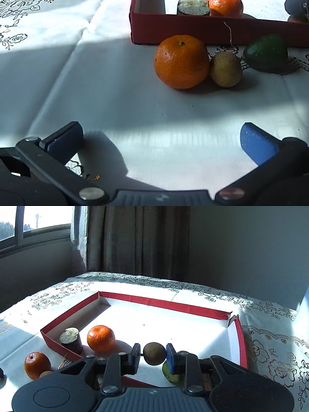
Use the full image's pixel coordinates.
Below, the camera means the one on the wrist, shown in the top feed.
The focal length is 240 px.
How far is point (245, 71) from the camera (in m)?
0.21
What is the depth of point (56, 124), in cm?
15.9
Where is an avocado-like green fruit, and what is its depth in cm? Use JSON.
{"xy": [266, 53], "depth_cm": 19.7}
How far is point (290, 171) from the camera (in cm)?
7.2
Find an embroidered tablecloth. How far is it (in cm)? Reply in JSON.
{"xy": [8, 63], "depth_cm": 21.2}
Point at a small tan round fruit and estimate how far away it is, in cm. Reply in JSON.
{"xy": [225, 69], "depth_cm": 17.9}
